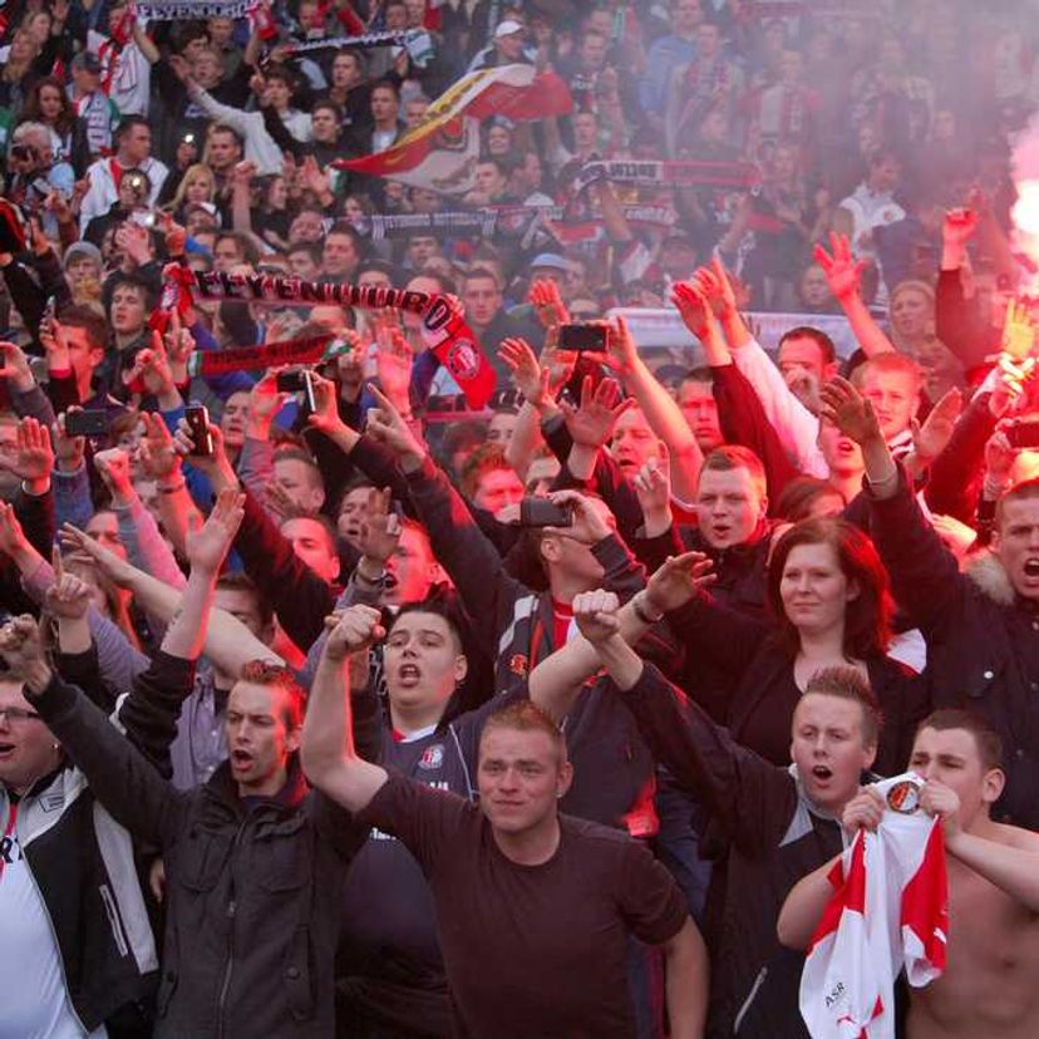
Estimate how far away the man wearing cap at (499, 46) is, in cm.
2303.1
